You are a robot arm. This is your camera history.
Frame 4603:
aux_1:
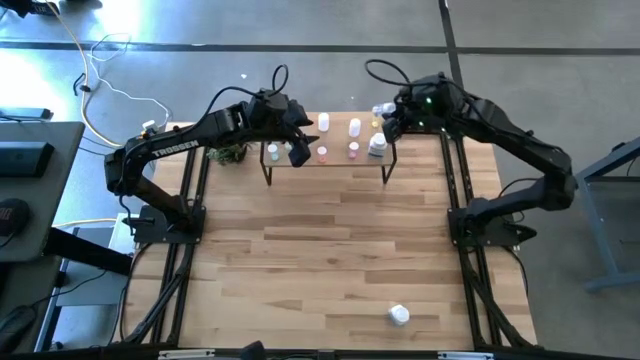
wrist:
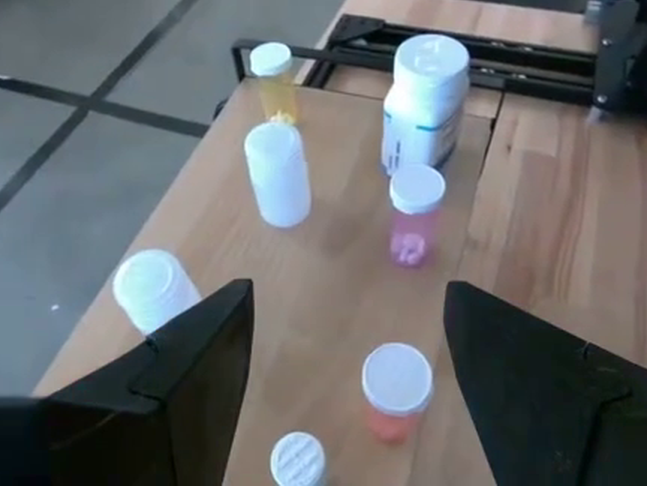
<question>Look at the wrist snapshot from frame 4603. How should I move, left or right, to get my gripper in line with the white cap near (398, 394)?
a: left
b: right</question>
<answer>b</answer>
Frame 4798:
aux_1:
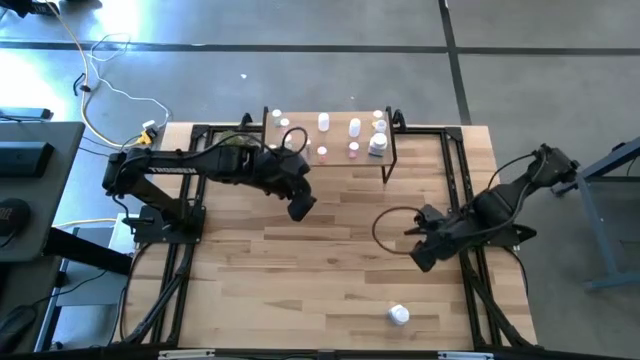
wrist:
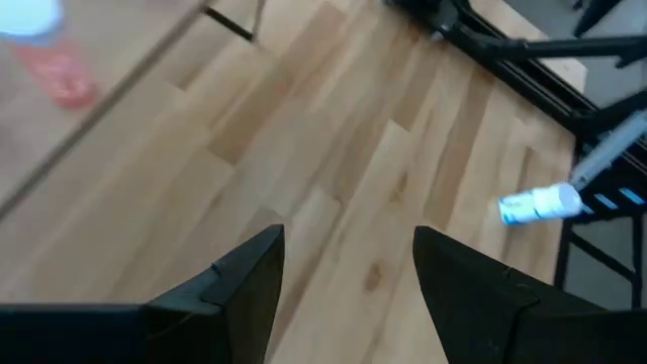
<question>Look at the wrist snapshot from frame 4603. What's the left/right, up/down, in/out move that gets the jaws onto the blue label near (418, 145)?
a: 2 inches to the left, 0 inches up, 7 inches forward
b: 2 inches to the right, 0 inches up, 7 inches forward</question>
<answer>b</answer>
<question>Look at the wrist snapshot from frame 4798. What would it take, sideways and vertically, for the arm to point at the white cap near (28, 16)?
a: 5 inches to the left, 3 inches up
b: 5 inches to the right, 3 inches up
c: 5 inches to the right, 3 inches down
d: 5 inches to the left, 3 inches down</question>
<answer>a</answer>
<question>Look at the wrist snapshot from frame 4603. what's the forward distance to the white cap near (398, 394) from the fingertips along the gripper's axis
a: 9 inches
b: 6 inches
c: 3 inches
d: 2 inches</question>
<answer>d</answer>
